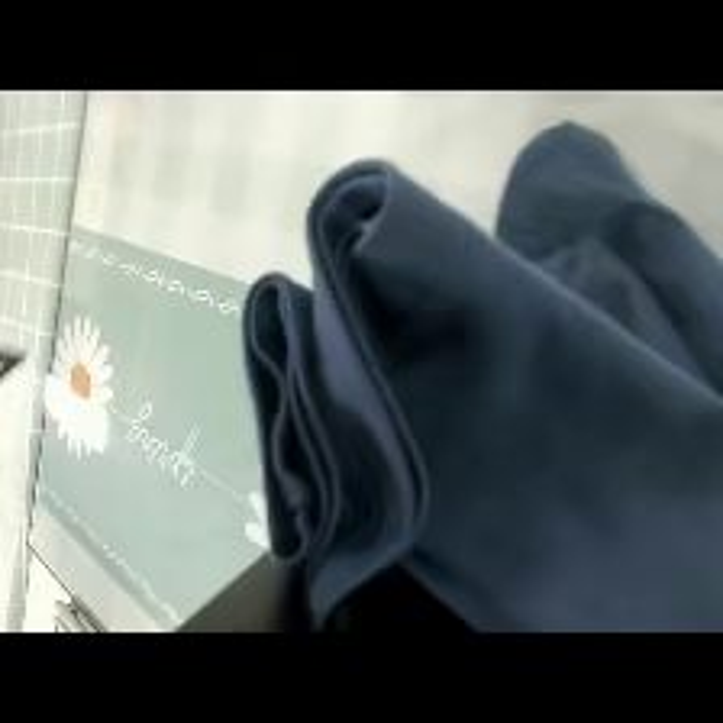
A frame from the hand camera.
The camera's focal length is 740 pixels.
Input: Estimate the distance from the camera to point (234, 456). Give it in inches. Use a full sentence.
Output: By my estimate, point (234, 456) is 19.5 inches from the camera.
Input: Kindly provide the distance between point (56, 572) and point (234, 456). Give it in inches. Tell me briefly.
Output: Straight-line distance, point (56, 572) to point (234, 456): 13.0 inches.
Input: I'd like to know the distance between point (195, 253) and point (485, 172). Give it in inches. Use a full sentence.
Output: The 3D distance between point (195, 253) and point (485, 172) comes to 9.7 inches.
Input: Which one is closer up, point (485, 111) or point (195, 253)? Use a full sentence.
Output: Weighing point (485, 111) against point (195, 253) for camera distance, the nearer is point (485, 111).
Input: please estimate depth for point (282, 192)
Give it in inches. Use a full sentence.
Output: Seen from the camera, point (282, 192) lies at a depth of 17.8 inches.
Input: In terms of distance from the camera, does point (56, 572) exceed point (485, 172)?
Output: yes
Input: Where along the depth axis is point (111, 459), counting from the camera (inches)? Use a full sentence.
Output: The range from the camera to point (111, 459) is 24.8 inches.
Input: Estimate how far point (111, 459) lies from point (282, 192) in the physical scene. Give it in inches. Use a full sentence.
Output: The distance from point (282, 192) to point (111, 459) is 11.6 inches.
